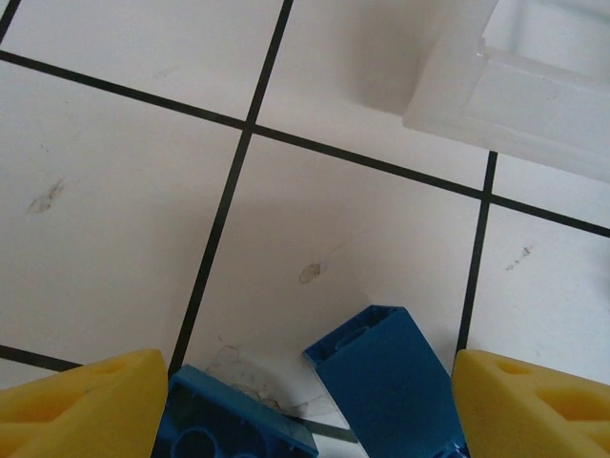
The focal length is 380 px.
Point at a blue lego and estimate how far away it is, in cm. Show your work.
Position in the image: (377, 366)
Opposite edges: (349, 425), (442, 366)
Apparent span = √((442 - 349)² + (425 - 366)²) = 110 px
True span ≈ 3.2 cm
Distance = focal length × true span / apparent span = 380 × 3.2 / 110 = 11.1 cm
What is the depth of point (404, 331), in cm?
10.9
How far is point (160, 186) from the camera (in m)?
0.14
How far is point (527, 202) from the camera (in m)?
0.15
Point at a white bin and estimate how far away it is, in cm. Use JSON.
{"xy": [513, 78], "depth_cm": 15.6}
